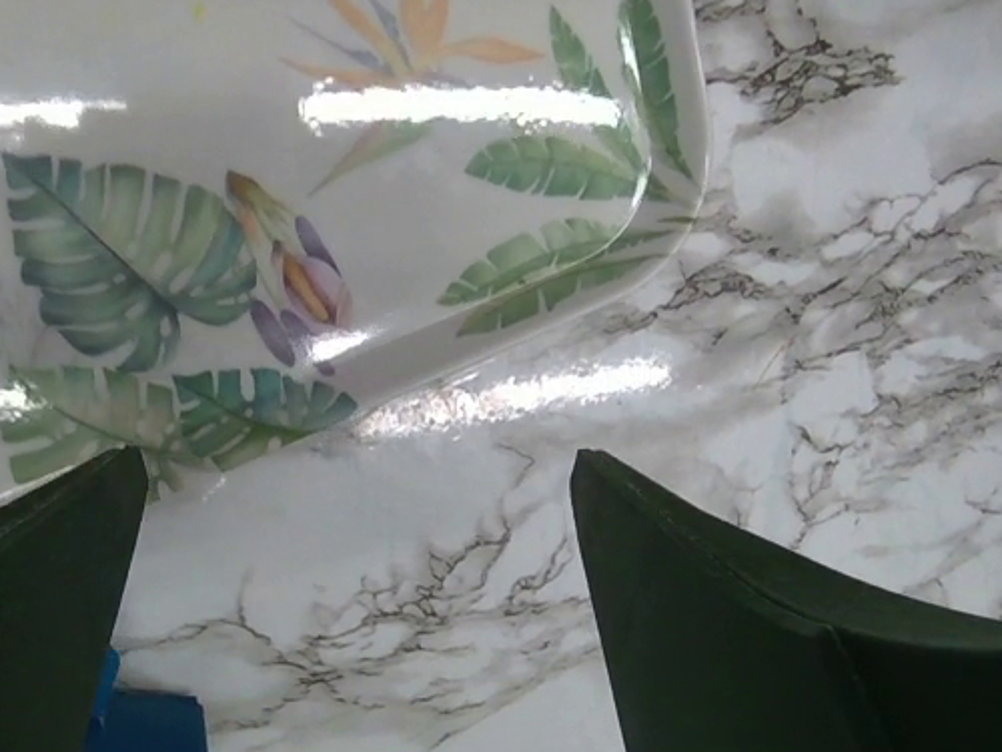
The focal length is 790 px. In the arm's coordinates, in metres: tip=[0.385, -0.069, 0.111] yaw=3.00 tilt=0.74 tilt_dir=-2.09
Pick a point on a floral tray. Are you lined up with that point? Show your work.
Floral tray: pixel (177, 169)
Spot straight below the gripper: (274, 378)
Error right in the image ≈ -0.025 m
Error up in the image ≈ 0.059 m
Image right, in the arm's axes = (cos(yaw), sin(yaw)) = (cos(3.00), sin(3.00)) = (-0.990, 0.141)
Image up, in the arm's axes = (-sin(yaw), cos(yaw)) = (-0.141, -0.990)
Move = error right × image right + error up × image up = -0.025 × (-0.990, 0.141) + 0.059 × (-0.141, -0.990) = (0.016, -0.062) m
Goal = tip + move = (0.385, -0.069) + (0.016, -0.062) = (0.401, -0.131) m
Length of the move = √(0.016² + (-0.062)²) = 0.064 m
Lined up (within 0.02 m)? 0.064 ≥ 0.02, so no
